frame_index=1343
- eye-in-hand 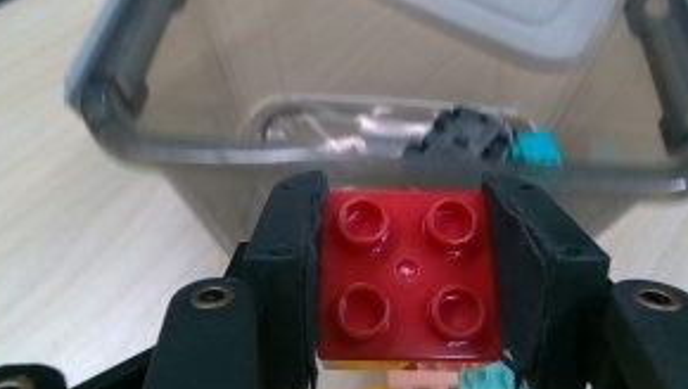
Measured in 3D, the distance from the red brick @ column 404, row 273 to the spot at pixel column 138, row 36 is 18 cm.
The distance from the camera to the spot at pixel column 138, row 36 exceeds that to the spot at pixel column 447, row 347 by 13 cm.
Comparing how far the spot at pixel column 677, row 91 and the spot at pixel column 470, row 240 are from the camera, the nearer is the spot at pixel column 470, row 240.
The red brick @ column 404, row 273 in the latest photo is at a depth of 10 cm.
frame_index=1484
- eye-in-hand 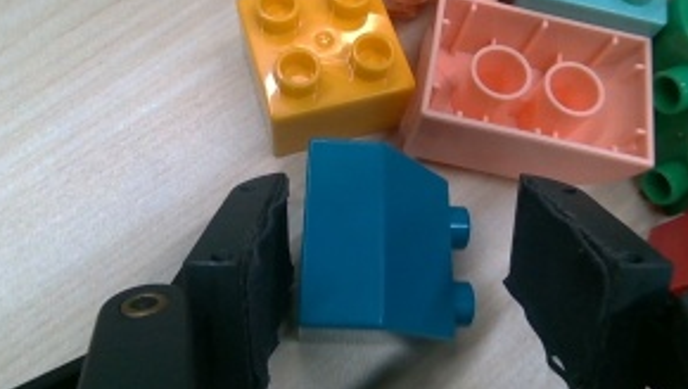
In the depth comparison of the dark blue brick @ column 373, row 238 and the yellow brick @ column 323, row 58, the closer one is the dark blue brick.
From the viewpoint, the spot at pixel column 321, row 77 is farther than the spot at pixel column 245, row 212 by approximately 2 cm.
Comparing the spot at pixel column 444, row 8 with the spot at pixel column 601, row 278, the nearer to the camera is the spot at pixel column 601, row 278.
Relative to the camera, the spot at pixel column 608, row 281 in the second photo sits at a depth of 6 cm.
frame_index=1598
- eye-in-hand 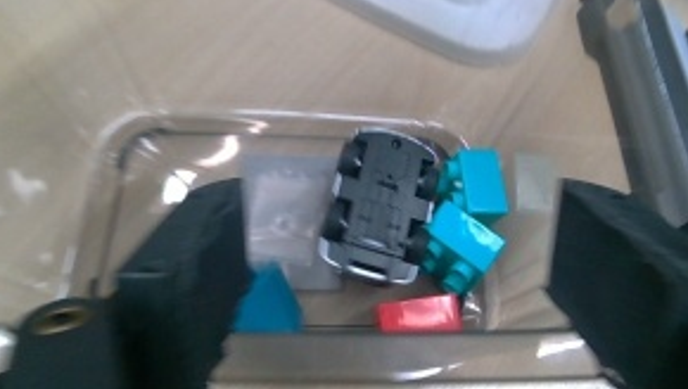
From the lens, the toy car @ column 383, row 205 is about 21 cm away.
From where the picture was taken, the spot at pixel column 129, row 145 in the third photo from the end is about 18 cm away.
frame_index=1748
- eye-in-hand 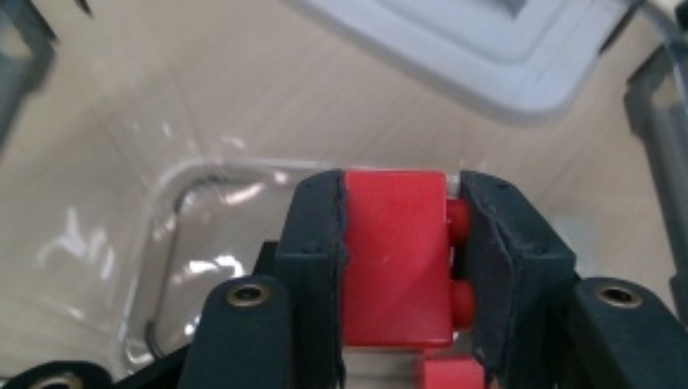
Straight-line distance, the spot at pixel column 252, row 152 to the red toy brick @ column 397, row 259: 21 cm.
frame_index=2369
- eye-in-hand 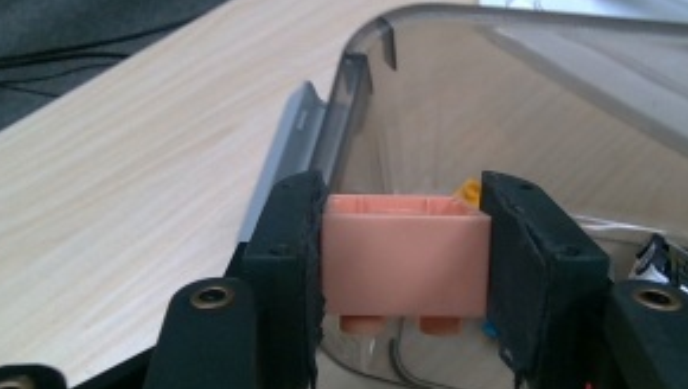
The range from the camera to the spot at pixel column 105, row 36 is 134 cm.
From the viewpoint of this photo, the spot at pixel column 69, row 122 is 38 cm away.
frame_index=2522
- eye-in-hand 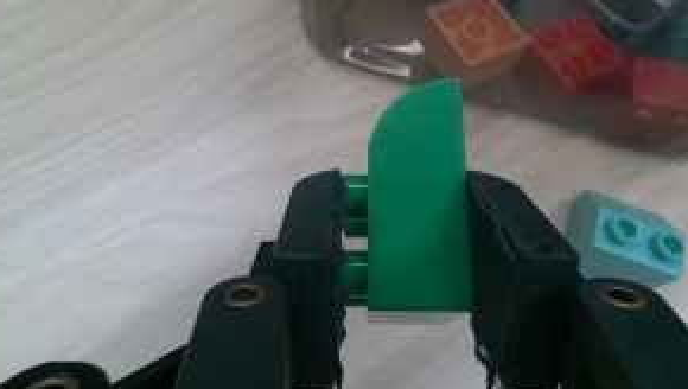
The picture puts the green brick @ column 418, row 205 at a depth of 10 cm.
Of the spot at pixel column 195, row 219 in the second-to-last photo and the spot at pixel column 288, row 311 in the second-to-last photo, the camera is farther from the spot at pixel column 195, row 219 in the second-to-last photo.
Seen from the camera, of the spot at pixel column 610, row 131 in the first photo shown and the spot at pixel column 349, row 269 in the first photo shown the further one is the spot at pixel column 610, row 131 in the first photo shown.
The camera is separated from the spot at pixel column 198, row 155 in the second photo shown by 12 cm.
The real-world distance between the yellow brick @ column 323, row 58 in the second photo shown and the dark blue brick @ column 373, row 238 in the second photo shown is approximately 5 cm.
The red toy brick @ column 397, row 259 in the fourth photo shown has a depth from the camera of 10 cm.
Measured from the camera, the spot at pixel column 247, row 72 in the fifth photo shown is 38 cm away.
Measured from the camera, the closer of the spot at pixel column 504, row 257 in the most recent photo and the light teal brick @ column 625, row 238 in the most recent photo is the spot at pixel column 504, row 257 in the most recent photo.
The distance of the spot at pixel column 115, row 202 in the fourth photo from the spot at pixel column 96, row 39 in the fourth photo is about 8 cm.
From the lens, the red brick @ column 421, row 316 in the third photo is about 20 cm away.
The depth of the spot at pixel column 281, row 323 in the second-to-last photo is 8 cm.
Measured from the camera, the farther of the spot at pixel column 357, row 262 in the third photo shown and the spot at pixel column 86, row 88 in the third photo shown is the spot at pixel column 86, row 88 in the third photo shown.
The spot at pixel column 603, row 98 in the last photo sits 20 cm from the camera.
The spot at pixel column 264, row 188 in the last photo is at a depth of 21 cm.
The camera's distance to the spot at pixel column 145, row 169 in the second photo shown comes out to 12 cm.
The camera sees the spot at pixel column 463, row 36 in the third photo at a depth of 30 cm.
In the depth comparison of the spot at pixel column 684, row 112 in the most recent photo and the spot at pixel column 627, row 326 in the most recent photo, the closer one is the spot at pixel column 627, row 326 in the most recent photo.
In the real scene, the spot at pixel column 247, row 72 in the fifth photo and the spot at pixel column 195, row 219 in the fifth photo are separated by 12 cm, point to point.
